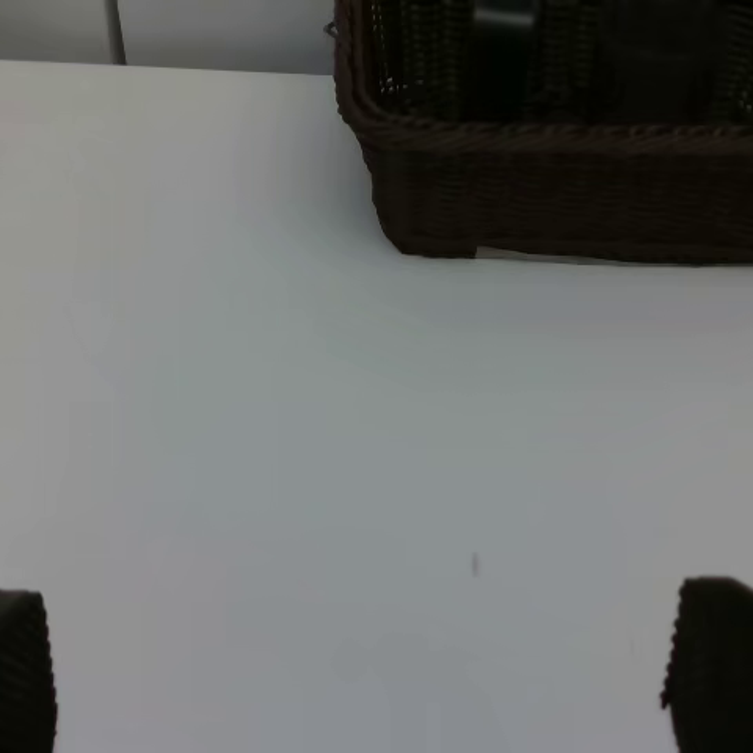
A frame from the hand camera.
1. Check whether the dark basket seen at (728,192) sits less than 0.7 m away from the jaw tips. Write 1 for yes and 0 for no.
1
